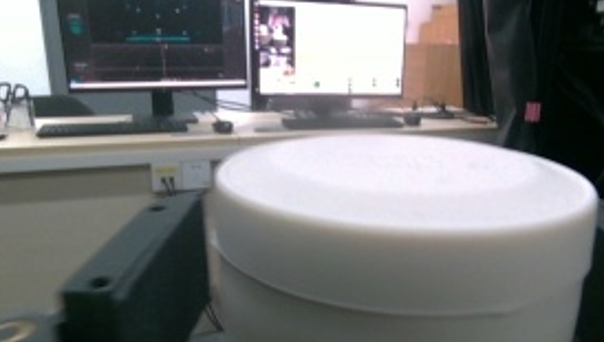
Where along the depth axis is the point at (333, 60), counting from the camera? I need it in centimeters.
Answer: 182.4 centimeters
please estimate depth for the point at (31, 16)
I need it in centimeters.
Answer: 309.2 centimeters
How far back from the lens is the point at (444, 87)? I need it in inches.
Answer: 86.2 inches
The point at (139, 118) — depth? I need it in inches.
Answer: 68.3 inches
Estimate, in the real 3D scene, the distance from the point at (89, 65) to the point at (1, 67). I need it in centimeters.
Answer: 192.6 centimeters
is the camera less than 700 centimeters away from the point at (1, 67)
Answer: yes
